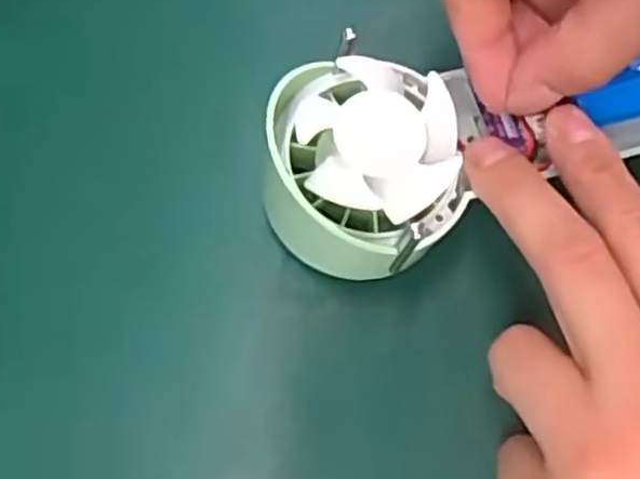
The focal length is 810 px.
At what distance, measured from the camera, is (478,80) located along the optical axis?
23.8 cm

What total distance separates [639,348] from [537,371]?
30mm

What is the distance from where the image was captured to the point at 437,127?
23.0 centimetres

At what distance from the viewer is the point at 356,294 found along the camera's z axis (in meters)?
0.269

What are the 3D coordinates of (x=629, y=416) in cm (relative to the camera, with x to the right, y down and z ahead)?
(7.4, 4.2, 19.3)

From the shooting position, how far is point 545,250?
21.0 centimetres

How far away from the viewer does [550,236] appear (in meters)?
0.212

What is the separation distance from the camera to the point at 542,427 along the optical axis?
21.2cm

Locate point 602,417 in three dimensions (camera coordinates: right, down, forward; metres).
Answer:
(0.068, 0.043, 0.195)

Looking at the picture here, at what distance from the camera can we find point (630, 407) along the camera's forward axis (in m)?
0.194

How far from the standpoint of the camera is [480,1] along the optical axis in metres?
0.217

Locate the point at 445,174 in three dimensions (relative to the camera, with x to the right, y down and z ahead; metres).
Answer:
(0.036, -0.019, 0.225)

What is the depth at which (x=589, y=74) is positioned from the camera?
0.720 feet
